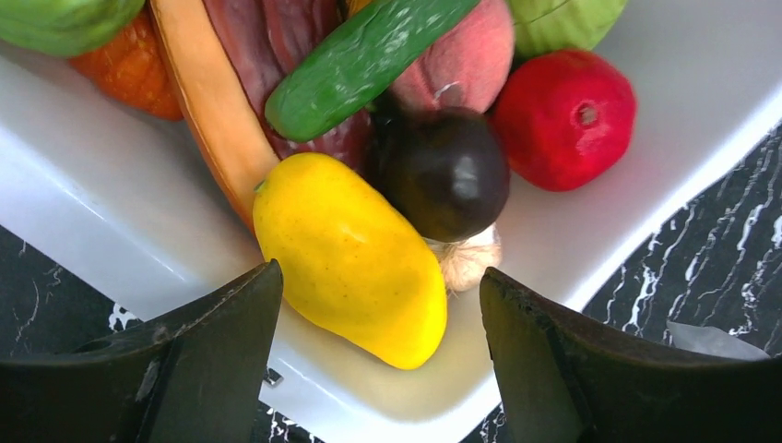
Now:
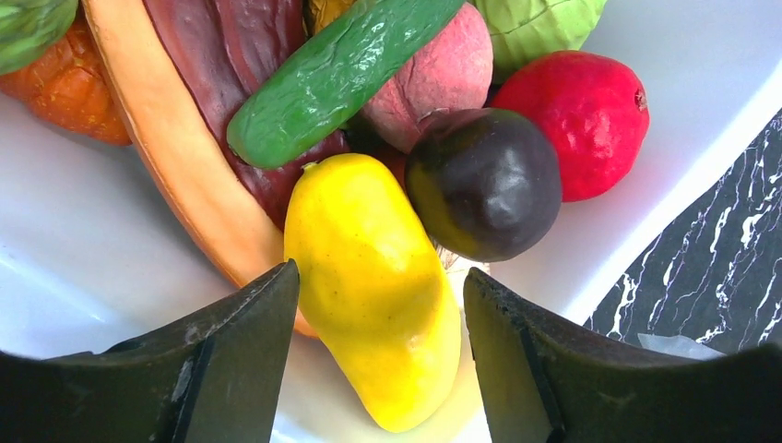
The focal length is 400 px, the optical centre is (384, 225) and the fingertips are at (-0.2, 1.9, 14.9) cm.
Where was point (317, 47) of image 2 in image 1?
[348, 30]
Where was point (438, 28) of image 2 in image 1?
[461, 14]
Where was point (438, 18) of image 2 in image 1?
[461, 5]
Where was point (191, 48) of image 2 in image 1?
[237, 32]
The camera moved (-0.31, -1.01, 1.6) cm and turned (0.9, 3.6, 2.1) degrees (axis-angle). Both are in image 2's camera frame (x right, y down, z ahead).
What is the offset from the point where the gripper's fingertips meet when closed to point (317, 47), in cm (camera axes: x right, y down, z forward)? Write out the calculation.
Same point in image 1: (348, 30)
Lens distortion: small
Without the rotation = (348, 30) rotated by (-0.9, -3.6, -2.1) degrees = (316, 38)
Disparity in y = 38 - 47 = -9 px, too small to triangulate
Depth ~ 14.1 cm
Right of the camera = (x - centre x) * depth / focal length = (317 - 384) * 14.1 / 400 = -2.4 cm
Down from the camera = (y - centre y) * depth / focal length = (47 - 225) * 14.1 / 400 = -6.3 cm
From the fingertips = (right, down, depth) - fingertips = (-2.4, -6.3, 14.1) - (-0.2, 1.9, 14.9) = (-2.2, -8.2, -0.8) cm
Is that point where the fingertips would close? no
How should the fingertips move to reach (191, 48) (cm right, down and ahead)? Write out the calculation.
Same point in image 1: (237, 32)
Lens distortion: small
Without the rotation = (237, 32) rotated by (-0.9, -3.6, -2.1) degrees = (202, 41)
Disparity in x = 202 - 191 = 11 px
Pixels from centre = 202 - 384 = -182 px
Depth = (focal length * move right - pixels from centre * move ahead) / disparity = (400 * (-0.31) - (-182) * 1.6) / 11 = (-124 - (-291.2)) / 11 = 167.2 / 11 = 15.2 cm
Right of the camera = (x - centre x) * depth / focal length = (191 - 384) * 15.2 / 400 = -7.3 cm
Down from the camera = (y - centre y) * depth / focal length = (48 - 225) * 15.2 / 400 = -6.7 cm
From the fingertips = (right, down, depth) - fingertips = (-7.3, -6.7, 15.2) - (-0.2, 1.9, 14.9) = (-7.1, -8.6, 0.3) cm
Is that point where the fingertips would close? no
